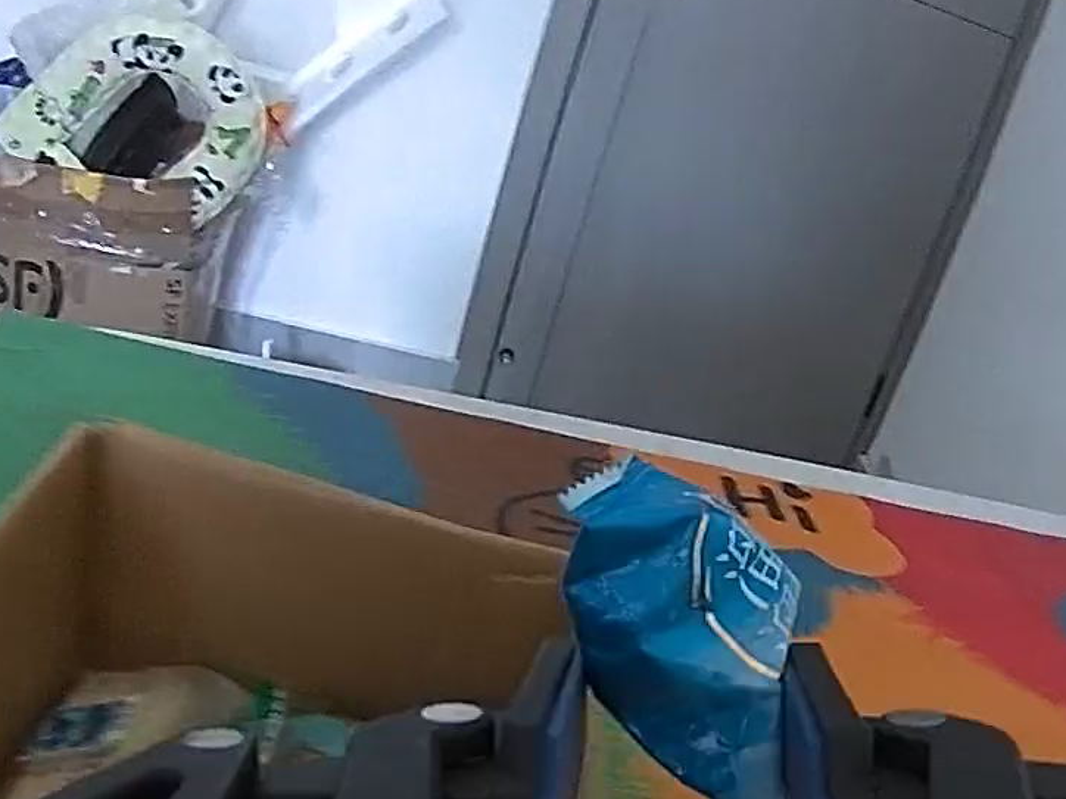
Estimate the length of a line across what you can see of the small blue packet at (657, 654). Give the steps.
Actual size ≈ 2.7 cm
Edge pixels: (582, 654), (785, 654)
Apparent size = 785 − 582 = 203 px
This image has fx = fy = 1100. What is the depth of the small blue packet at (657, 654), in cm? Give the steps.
Depth = focal length × actual size / apparent size = 1100 × 2.7 / 203 = 14.6 cm
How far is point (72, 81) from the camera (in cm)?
135.7
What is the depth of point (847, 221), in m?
2.034
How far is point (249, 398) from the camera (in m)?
0.514
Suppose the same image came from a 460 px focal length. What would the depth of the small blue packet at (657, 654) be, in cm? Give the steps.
Depth = focal length × actual size / apparent size = 460 × 2.7 / 203 = 6.1 cm
